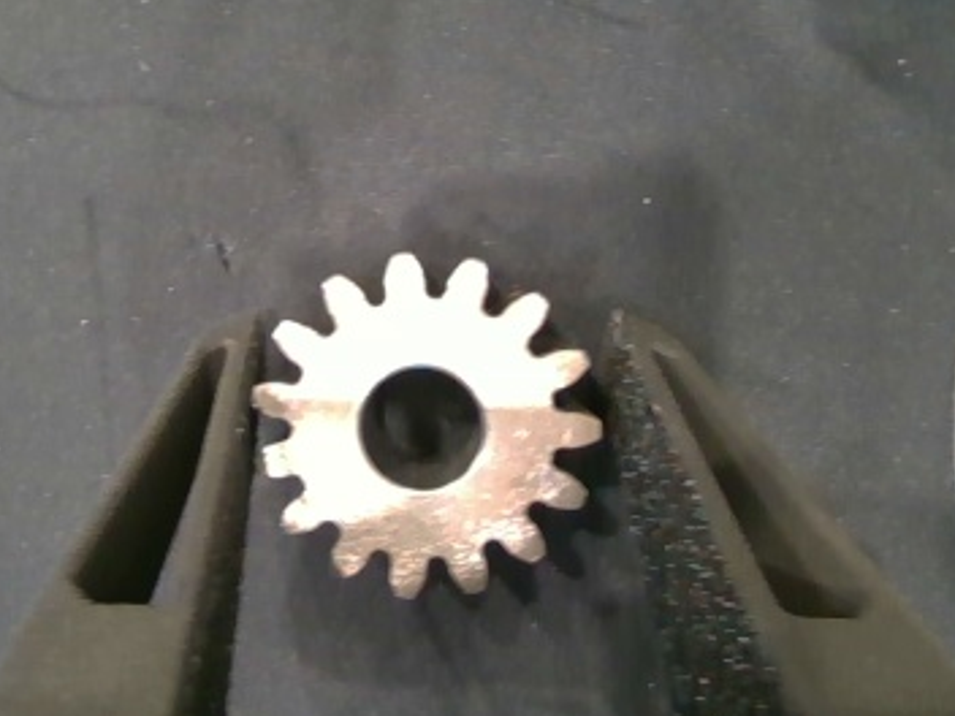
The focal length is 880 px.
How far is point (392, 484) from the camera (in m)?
0.11
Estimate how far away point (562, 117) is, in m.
0.12
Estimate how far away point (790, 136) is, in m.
0.12
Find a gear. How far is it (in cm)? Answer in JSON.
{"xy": [421, 351], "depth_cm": 11.2}
